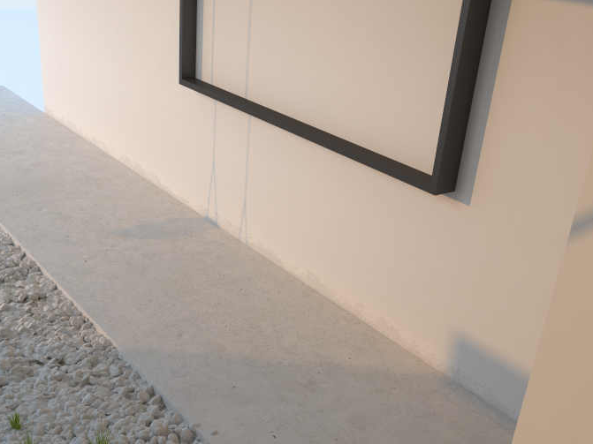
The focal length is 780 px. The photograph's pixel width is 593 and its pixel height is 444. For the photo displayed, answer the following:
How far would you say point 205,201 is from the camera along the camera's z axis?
460cm

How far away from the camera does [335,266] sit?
3705 millimetres

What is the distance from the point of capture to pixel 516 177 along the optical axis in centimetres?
281

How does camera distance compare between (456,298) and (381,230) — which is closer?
(456,298)

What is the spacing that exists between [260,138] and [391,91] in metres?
1.00

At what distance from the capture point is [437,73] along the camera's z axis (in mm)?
3010

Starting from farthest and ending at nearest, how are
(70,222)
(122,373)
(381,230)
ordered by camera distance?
1. (70,222)
2. (381,230)
3. (122,373)

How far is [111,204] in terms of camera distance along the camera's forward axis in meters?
4.72

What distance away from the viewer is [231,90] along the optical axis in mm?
4143

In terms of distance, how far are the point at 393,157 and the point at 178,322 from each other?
1.17 meters

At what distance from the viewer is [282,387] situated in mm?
3030

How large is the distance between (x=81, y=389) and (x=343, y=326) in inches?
48.0

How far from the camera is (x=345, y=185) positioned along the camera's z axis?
356 centimetres

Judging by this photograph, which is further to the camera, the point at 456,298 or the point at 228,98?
the point at 228,98

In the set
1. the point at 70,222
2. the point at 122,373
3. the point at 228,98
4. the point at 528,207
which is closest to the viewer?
the point at 528,207

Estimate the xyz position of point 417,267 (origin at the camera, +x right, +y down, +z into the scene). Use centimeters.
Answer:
(50, 19, 326)

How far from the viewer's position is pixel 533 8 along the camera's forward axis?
267 centimetres

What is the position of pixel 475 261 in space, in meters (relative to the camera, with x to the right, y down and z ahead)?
(0.67, 0.15, 3.01)

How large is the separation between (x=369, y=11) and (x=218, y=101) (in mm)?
1282

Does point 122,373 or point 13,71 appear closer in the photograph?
point 122,373

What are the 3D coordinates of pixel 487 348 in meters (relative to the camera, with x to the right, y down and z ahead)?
(0.73, 0.49, 3.02)

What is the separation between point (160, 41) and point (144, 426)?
2675mm

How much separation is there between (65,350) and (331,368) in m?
1.12
